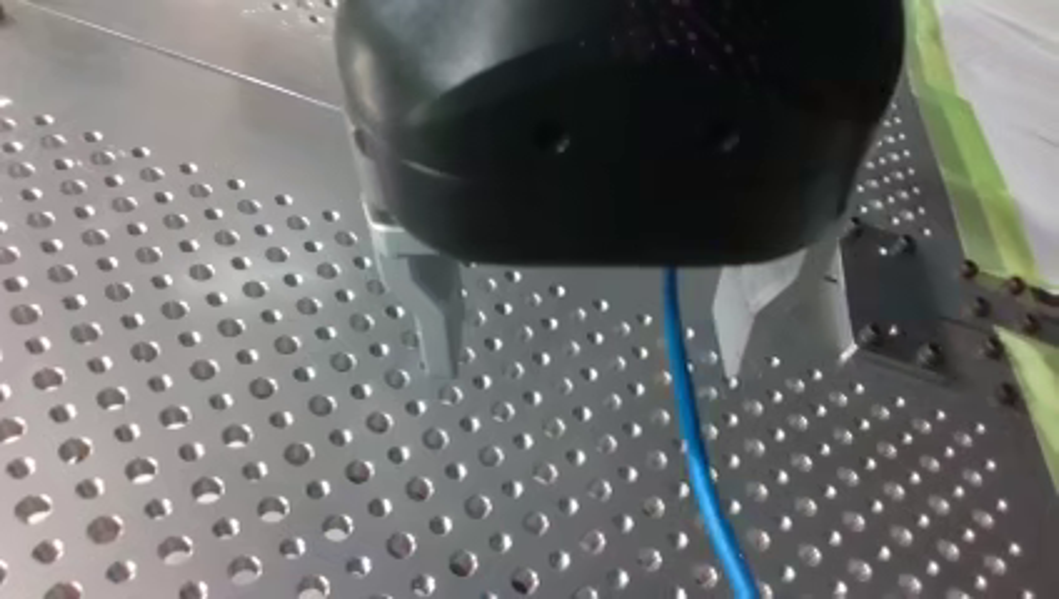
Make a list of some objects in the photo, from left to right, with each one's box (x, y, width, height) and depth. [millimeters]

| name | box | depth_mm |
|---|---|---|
| metal plate | [0, 5, 1059, 594] | 252 |
| black screw | [857, 324, 25, 23] | 349 |
| green tape | [907, 0, 137, 287] | 454 |
| black screw | [917, 344, 25, 25] | 352 |
| black screw | [994, 382, 25, 25] | 356 |

